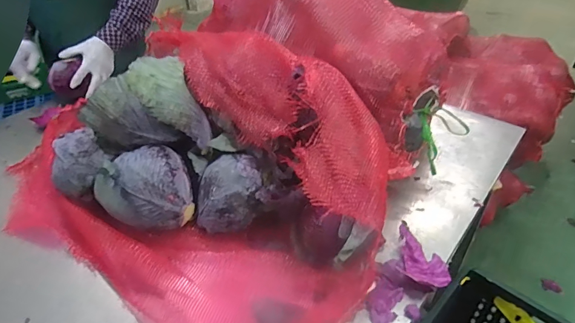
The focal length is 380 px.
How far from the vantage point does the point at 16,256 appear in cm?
65.2

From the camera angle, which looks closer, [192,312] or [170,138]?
[192,312]

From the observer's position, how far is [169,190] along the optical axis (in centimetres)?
64.4

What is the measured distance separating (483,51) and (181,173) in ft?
5.464

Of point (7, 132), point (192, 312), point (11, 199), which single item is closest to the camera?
point (192, 312)

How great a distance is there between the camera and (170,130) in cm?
69.0

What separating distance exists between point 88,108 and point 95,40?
51.5 cm

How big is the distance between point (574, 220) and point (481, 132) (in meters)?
1.173

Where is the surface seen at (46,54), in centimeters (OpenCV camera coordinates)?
(-81.8, -36.5, 129.9)

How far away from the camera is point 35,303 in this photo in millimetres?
597

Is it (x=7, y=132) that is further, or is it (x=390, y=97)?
(x=7, y=132)

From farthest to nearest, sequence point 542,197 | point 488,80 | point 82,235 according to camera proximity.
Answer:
point 542,197
point 488,80
point 82,235

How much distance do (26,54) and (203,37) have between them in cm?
59.8

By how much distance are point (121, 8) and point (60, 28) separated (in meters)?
0.252

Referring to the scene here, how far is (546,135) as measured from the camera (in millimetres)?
1477

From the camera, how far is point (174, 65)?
2.359ft

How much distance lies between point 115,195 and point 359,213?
0.383 metres

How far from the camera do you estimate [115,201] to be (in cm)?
61.1

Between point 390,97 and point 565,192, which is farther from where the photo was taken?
point 565,192

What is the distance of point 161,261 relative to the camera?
0.589 meters

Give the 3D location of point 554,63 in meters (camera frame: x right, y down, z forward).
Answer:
(1.170, -0.429, 1.674)

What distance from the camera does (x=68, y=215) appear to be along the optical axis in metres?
0.691

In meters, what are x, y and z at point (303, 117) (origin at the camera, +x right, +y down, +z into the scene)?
(0.028, -0.077, 0.675)
